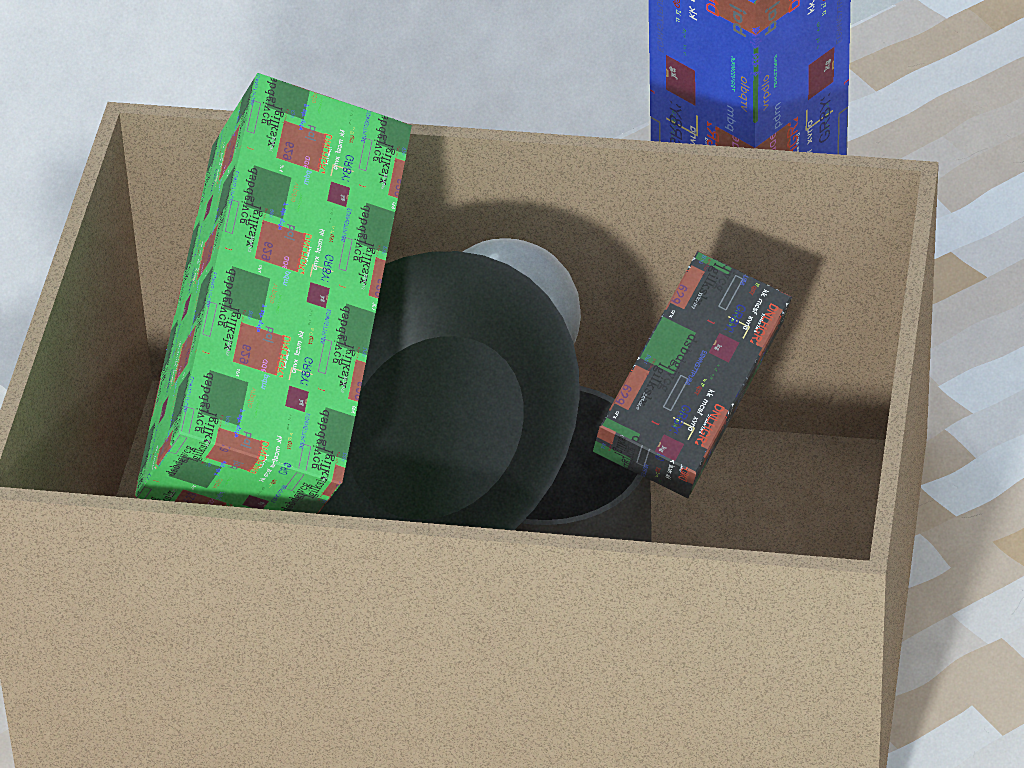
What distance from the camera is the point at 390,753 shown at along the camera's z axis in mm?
1874

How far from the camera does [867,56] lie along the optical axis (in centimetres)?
226.8

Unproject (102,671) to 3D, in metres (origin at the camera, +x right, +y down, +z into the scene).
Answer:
(-0.176, 0.123, 1.866)

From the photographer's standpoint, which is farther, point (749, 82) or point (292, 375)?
point (749, 82)

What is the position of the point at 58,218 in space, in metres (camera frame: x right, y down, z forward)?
(-0.262, -0.096, 2.513)

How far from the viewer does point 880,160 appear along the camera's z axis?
1943mm

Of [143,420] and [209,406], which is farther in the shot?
[143,420]

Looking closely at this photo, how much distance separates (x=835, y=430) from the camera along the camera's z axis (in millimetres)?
2052

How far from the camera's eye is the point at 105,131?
1976 millimetres

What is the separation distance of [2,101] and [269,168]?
2.019ft

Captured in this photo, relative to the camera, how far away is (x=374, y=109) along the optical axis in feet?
8.588

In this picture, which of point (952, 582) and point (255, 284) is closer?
point (255, 284)

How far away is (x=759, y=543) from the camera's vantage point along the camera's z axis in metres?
2.004

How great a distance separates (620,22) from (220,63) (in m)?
0.302

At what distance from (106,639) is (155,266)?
0.256 meters

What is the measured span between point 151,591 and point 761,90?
1.302 ft

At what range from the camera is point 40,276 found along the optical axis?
8.303 feet

